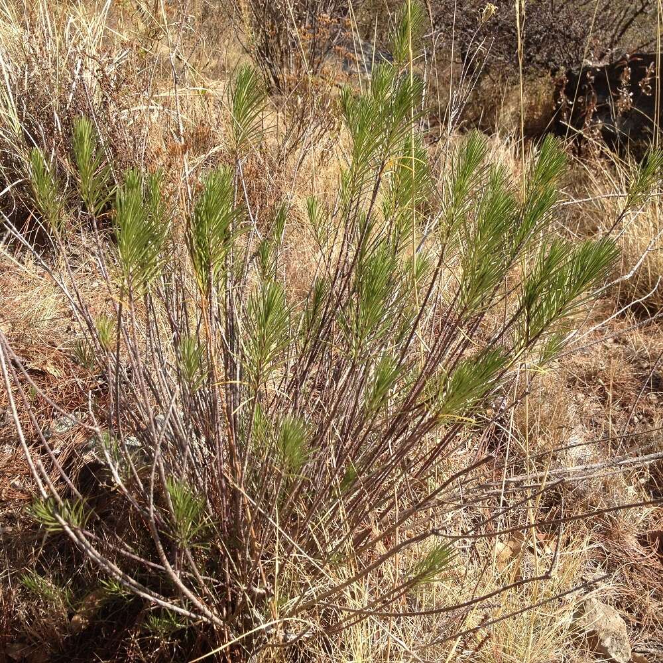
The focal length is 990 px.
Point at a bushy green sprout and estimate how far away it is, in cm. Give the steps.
Pixel: (486, 243)
Edge pixels: (469, 316), (502, 168)
Span in pixels = √((502 - 469)² + (316 - 168)²) = 152 px
True span ≈ 19.0 cm
Distance = focal length · true span / span in pixels = 990 · 19.0 / 152 = 123.8 cm
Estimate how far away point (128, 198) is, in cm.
105.2
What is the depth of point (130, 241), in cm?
105.5
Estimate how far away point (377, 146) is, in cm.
122.1
